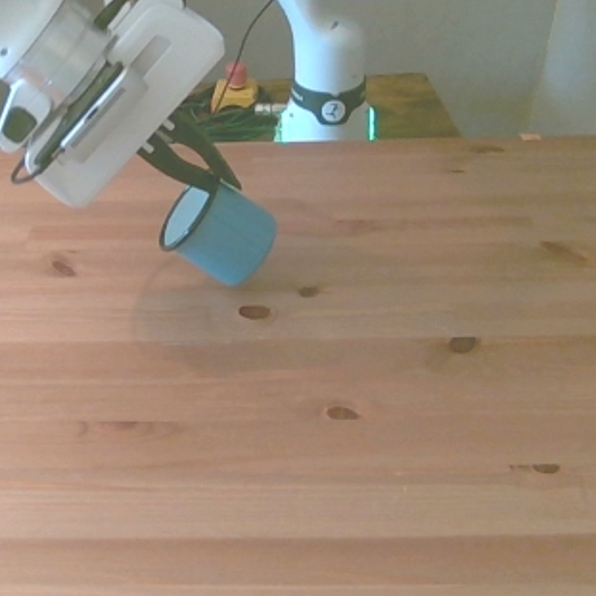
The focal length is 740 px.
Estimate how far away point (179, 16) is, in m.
0.594
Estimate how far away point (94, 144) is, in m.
0.638
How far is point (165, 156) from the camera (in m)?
0.659
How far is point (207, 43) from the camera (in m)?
0.607
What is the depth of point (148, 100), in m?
0.625
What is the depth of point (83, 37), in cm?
58.3
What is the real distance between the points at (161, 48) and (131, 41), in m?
0.026
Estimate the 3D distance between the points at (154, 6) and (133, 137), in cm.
11.3
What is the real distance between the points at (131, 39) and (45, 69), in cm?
7.4
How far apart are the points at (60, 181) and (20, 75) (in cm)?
10.8
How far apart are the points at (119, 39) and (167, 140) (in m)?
0.101
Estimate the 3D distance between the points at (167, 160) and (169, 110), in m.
0.047
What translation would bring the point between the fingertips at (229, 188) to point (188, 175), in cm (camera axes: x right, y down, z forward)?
-3.7, -1.2, -2.4
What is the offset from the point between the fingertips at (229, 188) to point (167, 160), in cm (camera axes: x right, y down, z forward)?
-5.5, -2.5, -3.3
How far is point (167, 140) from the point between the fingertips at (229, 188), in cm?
8.0
